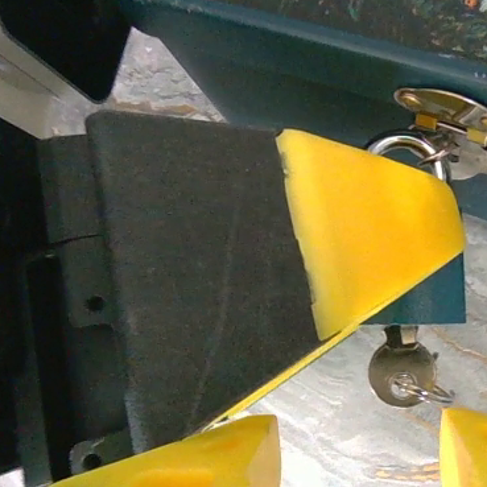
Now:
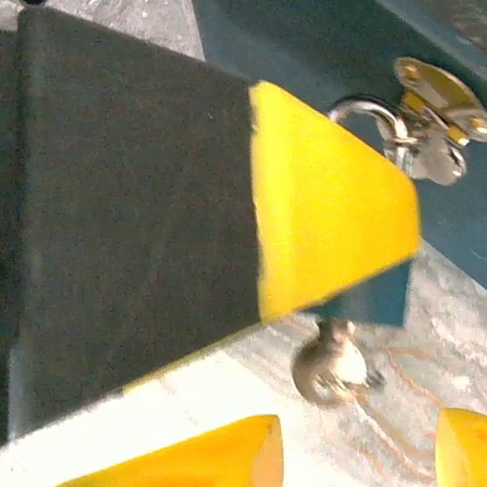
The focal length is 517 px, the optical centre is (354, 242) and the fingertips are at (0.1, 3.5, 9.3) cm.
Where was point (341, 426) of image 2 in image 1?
[409, 411]
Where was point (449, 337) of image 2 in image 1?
out of view
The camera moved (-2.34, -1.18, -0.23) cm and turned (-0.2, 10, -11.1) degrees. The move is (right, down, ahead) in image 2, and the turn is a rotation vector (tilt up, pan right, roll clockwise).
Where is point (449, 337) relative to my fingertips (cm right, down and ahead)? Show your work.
Same point in image 1: out of view, so can't triangulate
Depth by eye ≈ 18.1 cm
Right of the camera = (x − centre x) × depth ÷ focal length = (449 − 354) × 18.1 ÷ 517 = 3.3 cm
Down from the camera = (y − centre y) × depth ÷ focal length = (337 − 242) × 18.1 ÷ 517 = 3.3 cm
From the fingertips = (right, down, depth) − fingertips = (3.3, 3.3, 18.1) − (0.1, 3.5, 9.3) = (3.2, -0.2, 8.8) cm
Is that point where the fingertips would close? no
